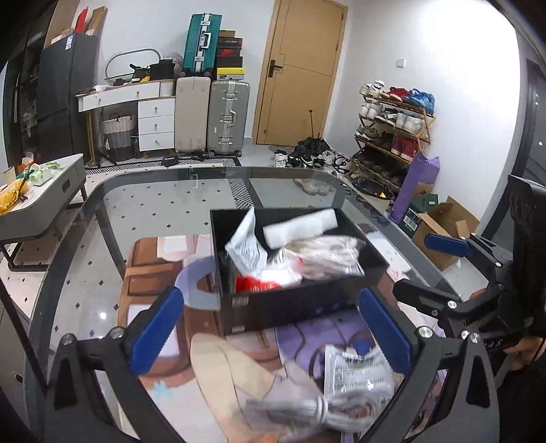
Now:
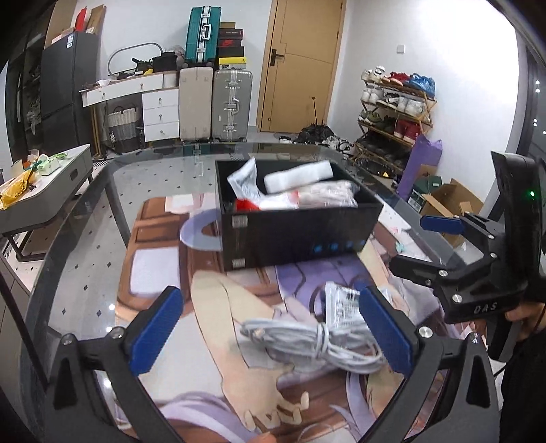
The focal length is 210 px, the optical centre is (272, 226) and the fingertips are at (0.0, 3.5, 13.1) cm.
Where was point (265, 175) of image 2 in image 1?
[265, 226]
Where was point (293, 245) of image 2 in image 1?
[294, 311]
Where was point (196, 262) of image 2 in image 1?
[193, 324]
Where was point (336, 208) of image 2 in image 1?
[341, 278]
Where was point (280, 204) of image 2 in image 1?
[282, 275]
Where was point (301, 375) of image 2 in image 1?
[301, 433]
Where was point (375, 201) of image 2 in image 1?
[381, 262]
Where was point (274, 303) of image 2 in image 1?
[275, 368]
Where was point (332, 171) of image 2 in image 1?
[337, 220]
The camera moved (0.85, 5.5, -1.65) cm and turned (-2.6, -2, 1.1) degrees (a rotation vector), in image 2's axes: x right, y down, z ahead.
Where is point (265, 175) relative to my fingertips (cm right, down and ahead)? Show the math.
Match in image 1: (265, 226)
Lens distortion: small
With the camera's turn undone = (265, 226) rotated by (2.6, 2, -1.1) degrees = (272, 217)
Shift in y = 217 - 175 = 42 px
Pixels from centre = 217 - 226 = -9 px
Depth = (focal length * move down - pixels from centre * move ahead) / shift = (210 * 5.5 - (-9) * (-1.65)) / 42 = (1155 - 14.85) / 42 = 1140.15 / 42 = 27.1 cm
Right of the camera = (x - centre x) * depth / focal length = (265 - 272) * 27.1 / 210 = -0.9 cm
Down from the camera = (y - centre y) * depth / focal length = (175 - 226) * 27.1 / 210 = -6.6 cm
From the fingertips = (right, down, depth) - fingertips = (-0.9, -6.6, 27.1) - (0.0, 3.5, 13.1) = (-0.9, -10.1, 14.0) cm
Between the fingers? no
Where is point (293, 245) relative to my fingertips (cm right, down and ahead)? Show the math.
Match in image 1: (294, 311)
Lens distortion: too large to triangulate
Depth ~ 21.2 cm
Right of the camera = (x - centre x) * depth / focal length = (293 - 272) * 21.2 / 210 = 2.1 cm
Down from the camera = (y - centre y) * depth / focal length = (245 - 226) * 21.2 / 210 = 1.9 cm
From the fingertips = (right, down, depth) - fingertips = (2.1, 1.9, 21.2) - (0.0, 3.5, 13.1) = (2.1, -1.6, 8.1) cm
Between the fingers? no
